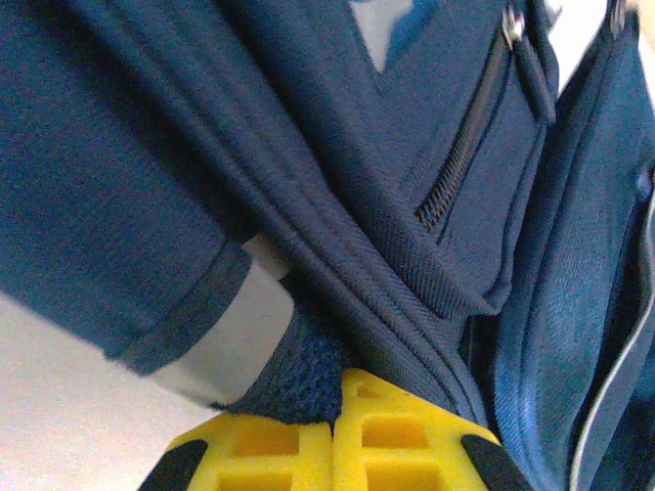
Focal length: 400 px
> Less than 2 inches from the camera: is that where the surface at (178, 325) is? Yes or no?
no
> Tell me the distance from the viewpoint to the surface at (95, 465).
5.0 inches
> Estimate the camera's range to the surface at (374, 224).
3.7 inches
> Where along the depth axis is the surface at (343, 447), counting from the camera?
2.4 inches
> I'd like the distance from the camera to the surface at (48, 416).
4.7 inches
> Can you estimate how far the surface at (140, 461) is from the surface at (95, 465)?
0.5 inches
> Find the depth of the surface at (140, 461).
5.3 inches
